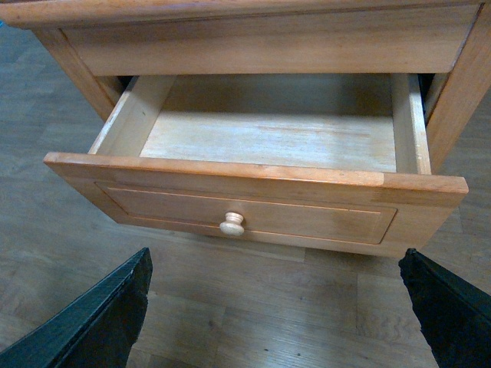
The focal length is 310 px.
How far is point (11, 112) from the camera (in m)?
1.07
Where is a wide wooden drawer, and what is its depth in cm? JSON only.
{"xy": [253, 211], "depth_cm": 29.4}
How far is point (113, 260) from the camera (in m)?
0.69
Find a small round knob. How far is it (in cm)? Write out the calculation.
Pixel: (232, 224)
Edge pixels: (231, 211), (231, 235)
Apparent size = 235 − 211 = 24 px
True size ≈ 2.3 cm
Depth = focal length × true size ÷ apparent size = 310 × 2.3 ÷ 24 = 29.7 cm
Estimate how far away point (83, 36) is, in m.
0.30
